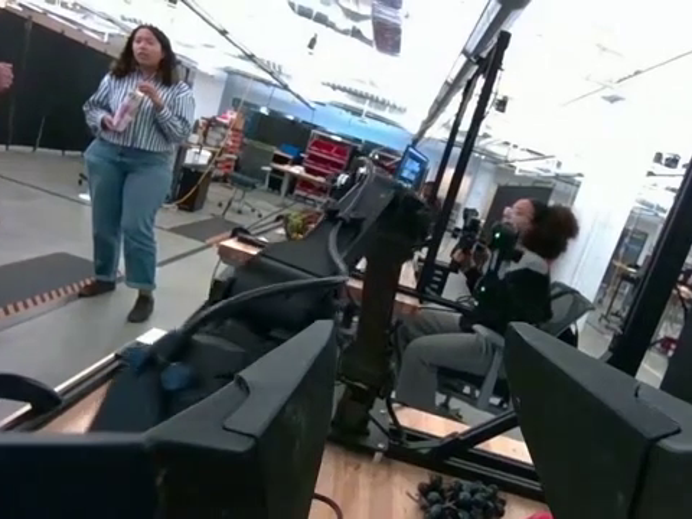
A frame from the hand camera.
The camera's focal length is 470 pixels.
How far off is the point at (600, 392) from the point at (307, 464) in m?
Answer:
roughly 0.05 m
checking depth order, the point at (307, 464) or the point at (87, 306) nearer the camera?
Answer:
the point at (307, 464)
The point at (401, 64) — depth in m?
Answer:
roughly 5.14 m
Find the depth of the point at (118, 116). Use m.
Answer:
roughly 2.64 m
